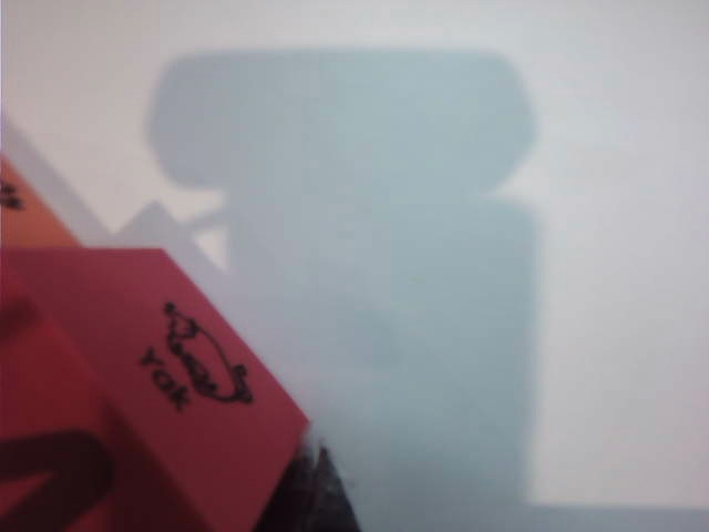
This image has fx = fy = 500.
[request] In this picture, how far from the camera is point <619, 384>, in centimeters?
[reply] From the lens, point <619, 384> is about 11.1 centimeters away.
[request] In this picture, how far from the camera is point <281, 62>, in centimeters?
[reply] From the lens, point <281, 62> is about 11.2 centimeters away.
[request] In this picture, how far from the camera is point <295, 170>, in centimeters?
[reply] From the lens, point <295, 170> is about 11.2 centimeters away.
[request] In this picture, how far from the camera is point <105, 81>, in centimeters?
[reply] From the lens, point <105, 81> is about 11.3 centimeters away.
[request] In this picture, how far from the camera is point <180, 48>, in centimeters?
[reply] From the lens, point <180, 48> is about 11.3 centimeters away.
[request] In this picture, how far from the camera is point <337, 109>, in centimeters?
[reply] From the lens, point <337, 109> is about 11.2 centimeters away.
